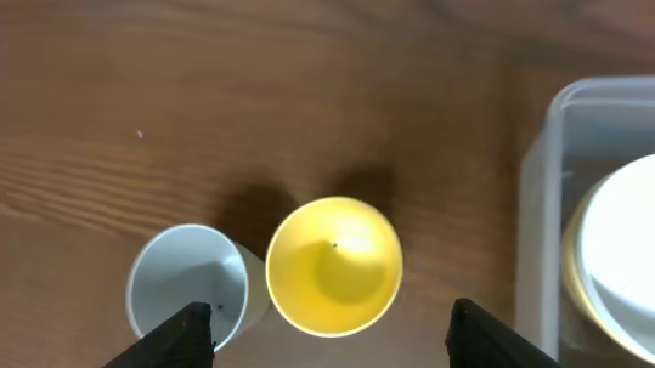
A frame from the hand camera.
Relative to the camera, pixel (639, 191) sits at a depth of 9.0 inches.
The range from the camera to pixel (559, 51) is 12.2 inches.
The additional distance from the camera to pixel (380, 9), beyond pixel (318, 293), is 2.3 inches.
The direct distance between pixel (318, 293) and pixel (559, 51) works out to 10.4 inches.
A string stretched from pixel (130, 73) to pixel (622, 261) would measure 16.4 inches.
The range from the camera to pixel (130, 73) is 14.7 inches.
